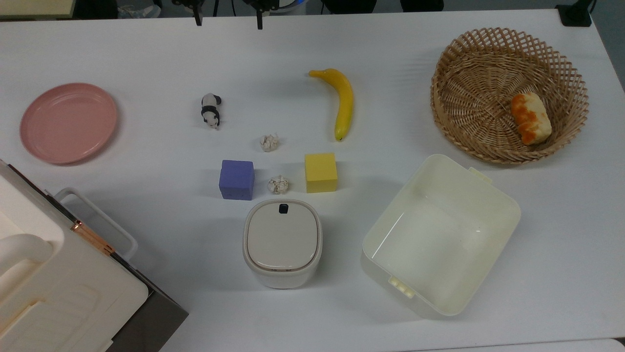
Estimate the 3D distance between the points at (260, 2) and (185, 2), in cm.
10.8
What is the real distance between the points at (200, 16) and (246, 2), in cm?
9.4
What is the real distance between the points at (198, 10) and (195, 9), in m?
0.013
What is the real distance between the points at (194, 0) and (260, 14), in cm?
9.4
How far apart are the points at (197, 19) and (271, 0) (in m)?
0.123
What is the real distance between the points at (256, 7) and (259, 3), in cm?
0.9
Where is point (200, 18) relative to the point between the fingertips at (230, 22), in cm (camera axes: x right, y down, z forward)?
-4.3, -0.2, -1.0
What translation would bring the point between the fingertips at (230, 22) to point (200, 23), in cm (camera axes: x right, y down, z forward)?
-4.3, 0.5, -0.9
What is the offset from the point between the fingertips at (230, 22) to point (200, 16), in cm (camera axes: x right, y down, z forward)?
-4.4, -0.5, -1.0
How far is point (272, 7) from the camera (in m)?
0.626
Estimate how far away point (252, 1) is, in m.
0.613
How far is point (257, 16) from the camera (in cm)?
64.7
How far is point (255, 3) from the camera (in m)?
0.623
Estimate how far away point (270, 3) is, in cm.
62.1
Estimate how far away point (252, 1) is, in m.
0.612
